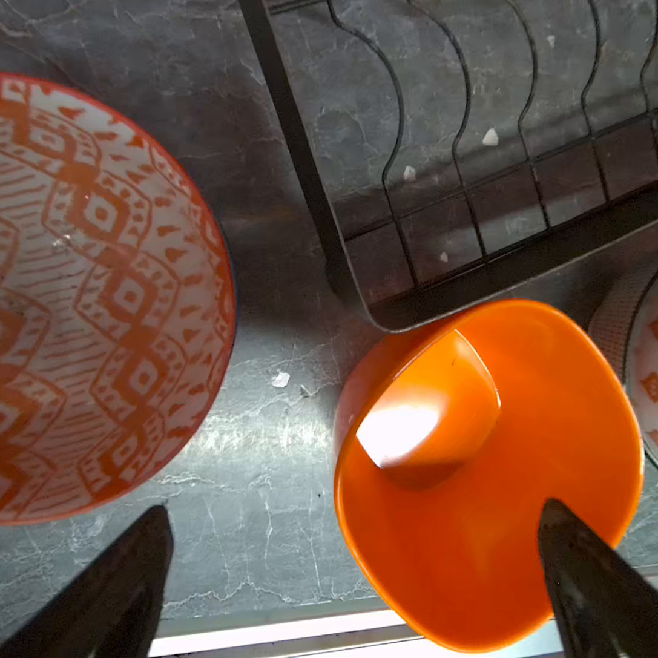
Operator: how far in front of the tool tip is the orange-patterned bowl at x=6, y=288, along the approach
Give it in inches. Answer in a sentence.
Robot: Ignoring sideways offset, the orange-patterned bowl at x=6, y=288 is ahead of the fingertips along the approach axis by 2.9 in.
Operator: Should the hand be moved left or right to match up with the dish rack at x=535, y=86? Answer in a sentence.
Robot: With respect to the fingers, the dish rack at x=535, y=86 is located on the right.
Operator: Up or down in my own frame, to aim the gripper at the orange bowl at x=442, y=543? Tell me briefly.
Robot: You'd move down.
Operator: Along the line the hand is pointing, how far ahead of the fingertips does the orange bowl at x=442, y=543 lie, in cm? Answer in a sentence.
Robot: The along-axis distance from the fingertips to the orange bowl at x=442, y=543 works out to 5.7 cm.
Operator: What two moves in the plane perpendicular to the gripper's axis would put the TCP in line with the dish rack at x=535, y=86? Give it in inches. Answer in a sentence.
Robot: Move the gripper 3.8 in to the right and 3.2 in up.
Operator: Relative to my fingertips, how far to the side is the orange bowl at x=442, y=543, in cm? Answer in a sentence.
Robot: The side offset from the fingertips to the orange bowl at x=442, y=543 works out to 4.2 cm to the right.
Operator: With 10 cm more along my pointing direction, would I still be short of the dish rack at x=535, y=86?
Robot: yes
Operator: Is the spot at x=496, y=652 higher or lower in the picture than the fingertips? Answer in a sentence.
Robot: The spot at x=496, y=652 is lower in the picture.
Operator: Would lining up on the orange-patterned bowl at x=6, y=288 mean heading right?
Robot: no
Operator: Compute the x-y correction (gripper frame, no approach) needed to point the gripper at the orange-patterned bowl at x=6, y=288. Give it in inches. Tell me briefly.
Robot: Move 5.0 in to the left and 0.9 in up.
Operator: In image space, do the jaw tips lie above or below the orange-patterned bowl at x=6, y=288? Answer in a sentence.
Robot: In the 2D image, the jaw tips are below the orange-patterned bowl at x=6, y=288.
